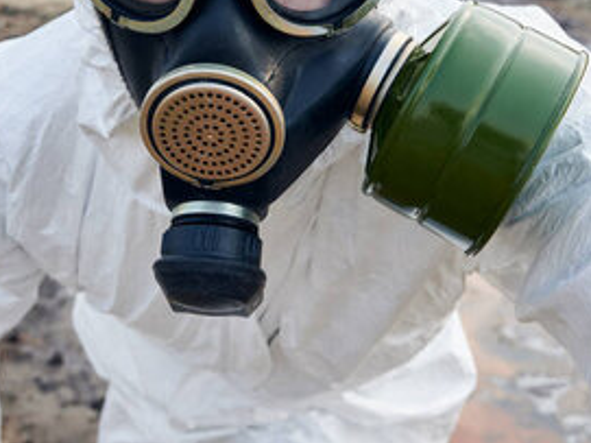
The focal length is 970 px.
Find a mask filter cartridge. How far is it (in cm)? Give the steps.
Pixel: (467, 121)
Edges: (406, 214), (531, 29)
Apparent size = sqrt((531 - 406)^2 + (214 - 29)^2) = 223 px
Real size: about 9.6 cm
Distance from the camera = focal length * real size / apparent size = 970 * 9.6 / 223 = 41.8 cm
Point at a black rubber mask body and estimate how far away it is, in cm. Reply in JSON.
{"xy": [258, 55], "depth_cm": 44.5}
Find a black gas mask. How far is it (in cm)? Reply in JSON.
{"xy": [234, 49], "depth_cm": 43.9}
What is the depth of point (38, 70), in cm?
56.6
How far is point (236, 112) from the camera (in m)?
0.429
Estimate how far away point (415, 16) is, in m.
0.520
